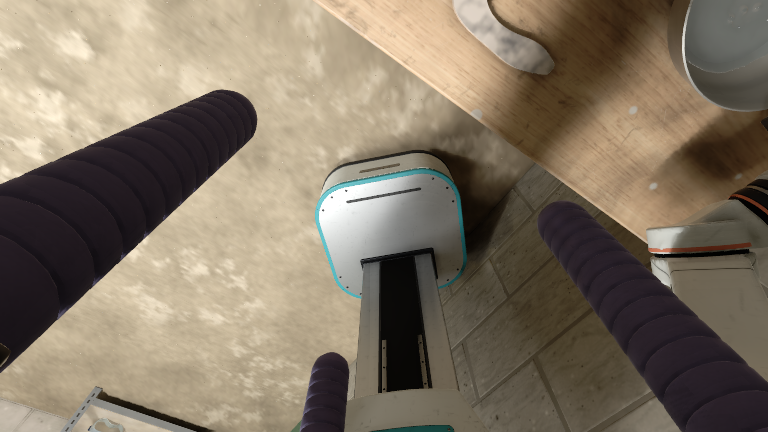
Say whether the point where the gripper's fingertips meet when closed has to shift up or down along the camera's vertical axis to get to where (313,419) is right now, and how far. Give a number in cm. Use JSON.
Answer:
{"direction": "down", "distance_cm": 6.5}

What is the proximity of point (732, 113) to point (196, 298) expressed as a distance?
1924mm

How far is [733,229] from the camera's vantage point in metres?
0.353

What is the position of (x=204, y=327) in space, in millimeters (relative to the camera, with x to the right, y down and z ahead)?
(-904, 561, 1833)

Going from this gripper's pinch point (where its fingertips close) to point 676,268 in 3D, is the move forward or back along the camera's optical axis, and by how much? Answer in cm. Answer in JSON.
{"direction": "forward", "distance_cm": 20.1}

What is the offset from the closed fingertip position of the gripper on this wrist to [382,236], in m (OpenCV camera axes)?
(-0.002, 0.061, 1.129)

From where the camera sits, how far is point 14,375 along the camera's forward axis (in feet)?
6.569

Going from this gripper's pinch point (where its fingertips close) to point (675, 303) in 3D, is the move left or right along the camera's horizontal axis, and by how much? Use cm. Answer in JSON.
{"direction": "right", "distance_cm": 6.7}

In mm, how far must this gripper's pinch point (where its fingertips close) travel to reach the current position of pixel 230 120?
70

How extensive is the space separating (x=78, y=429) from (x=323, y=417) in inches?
111.28

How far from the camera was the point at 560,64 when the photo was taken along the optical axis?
1.398 ft

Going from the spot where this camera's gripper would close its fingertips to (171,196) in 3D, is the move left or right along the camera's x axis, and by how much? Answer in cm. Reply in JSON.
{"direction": "left", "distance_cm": 3.5}

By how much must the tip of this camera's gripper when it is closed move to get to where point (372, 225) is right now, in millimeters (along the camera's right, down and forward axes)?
(-37, 22, 1108)

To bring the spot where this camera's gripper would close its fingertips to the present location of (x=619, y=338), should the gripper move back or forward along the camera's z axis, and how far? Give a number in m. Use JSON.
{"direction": "back", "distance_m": 0.056}

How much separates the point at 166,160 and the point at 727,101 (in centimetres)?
53.4

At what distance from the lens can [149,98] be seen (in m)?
1.294

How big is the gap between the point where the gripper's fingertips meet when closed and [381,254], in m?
1.173

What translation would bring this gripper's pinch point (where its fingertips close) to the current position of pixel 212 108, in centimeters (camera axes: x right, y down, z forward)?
(-3.9, -3.7, -5.2)

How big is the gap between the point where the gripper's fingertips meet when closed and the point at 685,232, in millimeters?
383

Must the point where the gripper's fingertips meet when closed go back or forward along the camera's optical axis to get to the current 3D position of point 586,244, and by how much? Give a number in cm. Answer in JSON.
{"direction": "back", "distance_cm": 3.7}
